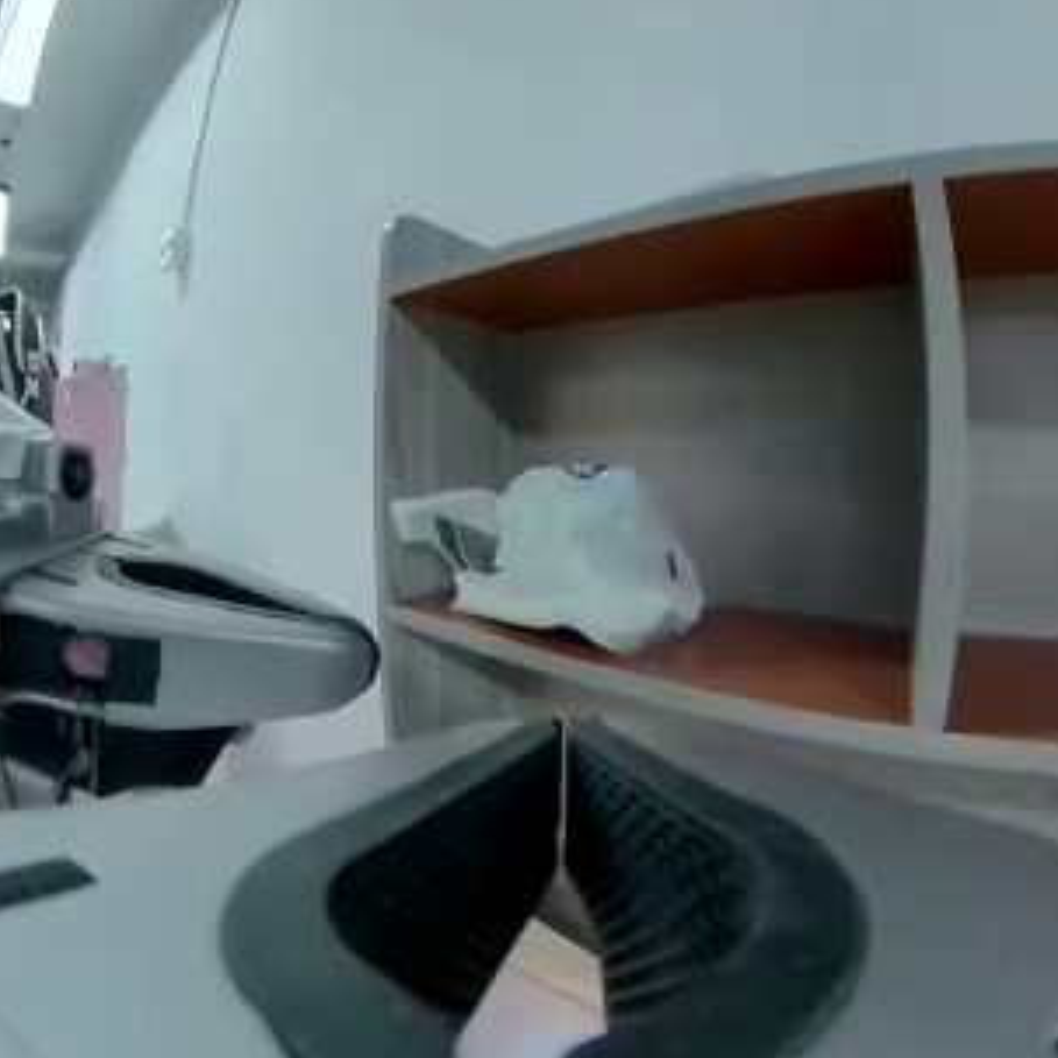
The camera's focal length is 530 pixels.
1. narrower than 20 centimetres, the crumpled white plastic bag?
yep
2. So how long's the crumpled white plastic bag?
13.5 centimetres
